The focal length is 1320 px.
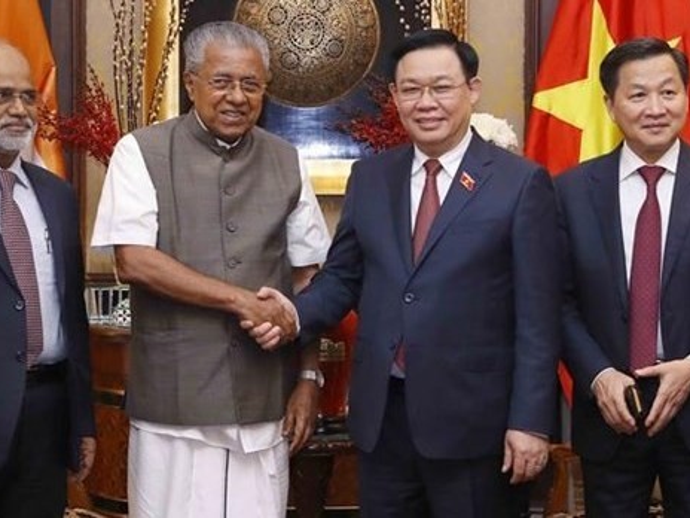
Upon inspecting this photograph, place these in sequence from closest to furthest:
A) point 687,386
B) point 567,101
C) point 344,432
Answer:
point 687,386 < point 344,432 < point 567,101

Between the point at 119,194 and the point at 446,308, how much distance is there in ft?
2.47

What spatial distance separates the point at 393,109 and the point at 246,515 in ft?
5.94

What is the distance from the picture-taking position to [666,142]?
111 inches

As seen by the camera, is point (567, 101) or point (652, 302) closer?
point (652, 302)

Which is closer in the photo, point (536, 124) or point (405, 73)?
point (405, 73)

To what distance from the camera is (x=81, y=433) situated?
9.86ft

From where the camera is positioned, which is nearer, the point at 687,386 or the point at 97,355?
the point at 687,386

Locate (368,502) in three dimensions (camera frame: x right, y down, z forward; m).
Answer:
(0.05, 0.52, 2.82)

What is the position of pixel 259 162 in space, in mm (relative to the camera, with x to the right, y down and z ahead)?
(-193, -216, 2986)

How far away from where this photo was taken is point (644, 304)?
2.79 m

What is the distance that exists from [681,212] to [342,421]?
1.39 metres

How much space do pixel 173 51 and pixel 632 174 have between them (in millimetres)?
2203

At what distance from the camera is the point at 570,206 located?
290 cm

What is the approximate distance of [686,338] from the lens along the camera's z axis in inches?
109

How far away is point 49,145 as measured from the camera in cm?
444

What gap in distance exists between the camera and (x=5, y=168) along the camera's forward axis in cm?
294

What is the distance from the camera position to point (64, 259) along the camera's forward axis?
2.98m

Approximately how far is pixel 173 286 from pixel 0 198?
45 cm

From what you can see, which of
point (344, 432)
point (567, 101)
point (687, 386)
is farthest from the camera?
point (567, 101)

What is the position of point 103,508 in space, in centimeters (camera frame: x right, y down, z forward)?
(-78, 80, 425)

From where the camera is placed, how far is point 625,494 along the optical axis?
2.80 meters

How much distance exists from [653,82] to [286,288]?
921 mm
